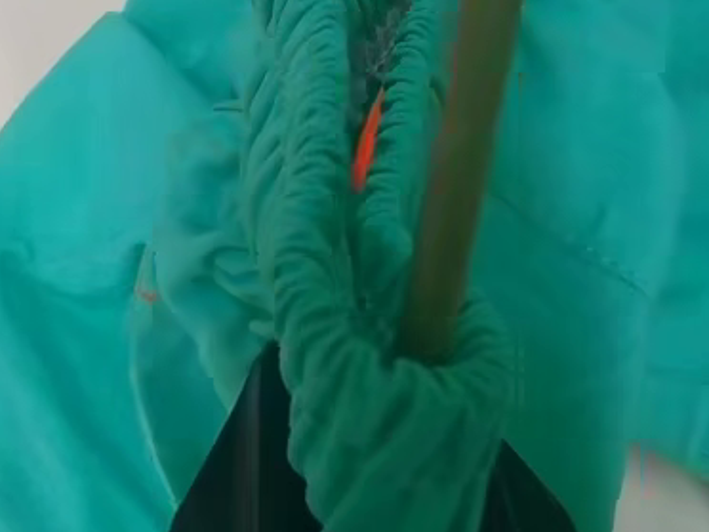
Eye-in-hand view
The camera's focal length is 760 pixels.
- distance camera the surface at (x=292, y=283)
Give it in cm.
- From where the picture was taken, the surface at (x=292, y=283) is about 6.4 centimetres away.
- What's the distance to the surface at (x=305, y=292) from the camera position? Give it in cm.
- Seen from the camera, the surface at (x=305, y=292) lies at a depth of 6.3 centimetres.
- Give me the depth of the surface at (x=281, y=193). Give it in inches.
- From the viewpoint of this photo, the surface at (x=281, y=193) is 2.7 inches away.
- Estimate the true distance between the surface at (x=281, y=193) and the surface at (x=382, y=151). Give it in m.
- The direct distance between the surface at (x=281, y=193) and the surface at (x=382, y=151) works out to 0.012 metres.
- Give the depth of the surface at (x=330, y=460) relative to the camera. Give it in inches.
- From the lens, the surface at (x=330, y=460) is about 2.3 inches away.
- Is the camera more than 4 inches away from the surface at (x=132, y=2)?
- yes
